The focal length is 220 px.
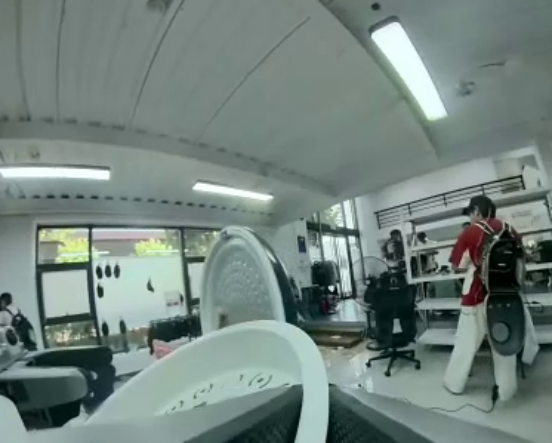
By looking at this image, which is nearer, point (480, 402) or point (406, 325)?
point (480, 402)

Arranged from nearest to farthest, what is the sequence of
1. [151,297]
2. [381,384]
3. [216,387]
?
[216,387] < [381,384] < [151,297]

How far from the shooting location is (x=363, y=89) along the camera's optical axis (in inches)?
76.93

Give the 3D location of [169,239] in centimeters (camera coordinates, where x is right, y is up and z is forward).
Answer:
(-206.3, -28.0, 425.4)

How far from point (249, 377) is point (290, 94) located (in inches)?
91.31

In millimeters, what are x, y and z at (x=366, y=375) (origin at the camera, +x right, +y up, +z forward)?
(980, -1704, 1962)

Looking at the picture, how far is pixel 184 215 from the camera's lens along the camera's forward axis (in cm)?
431.3

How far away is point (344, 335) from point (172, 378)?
156.26 inches

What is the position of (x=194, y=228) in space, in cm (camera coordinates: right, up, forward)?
(-166.2, -11.4, 458.8)

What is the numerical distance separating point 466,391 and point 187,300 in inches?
176.29

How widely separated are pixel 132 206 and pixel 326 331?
4.20 meters

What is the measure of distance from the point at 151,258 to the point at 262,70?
359.3 cm

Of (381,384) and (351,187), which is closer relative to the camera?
(381,384)

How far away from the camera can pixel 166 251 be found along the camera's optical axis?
4.16m

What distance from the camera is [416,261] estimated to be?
8.667ft

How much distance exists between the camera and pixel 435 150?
2.75 metres

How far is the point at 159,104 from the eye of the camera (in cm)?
197.6

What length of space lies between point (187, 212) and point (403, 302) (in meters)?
4.00

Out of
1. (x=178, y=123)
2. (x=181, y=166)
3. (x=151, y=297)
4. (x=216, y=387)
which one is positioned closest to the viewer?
(x=216, y=387)

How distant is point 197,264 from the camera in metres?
4.40

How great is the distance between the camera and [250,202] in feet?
14.92

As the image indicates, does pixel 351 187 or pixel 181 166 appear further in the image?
pixel 351 187

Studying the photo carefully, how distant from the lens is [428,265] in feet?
8.77
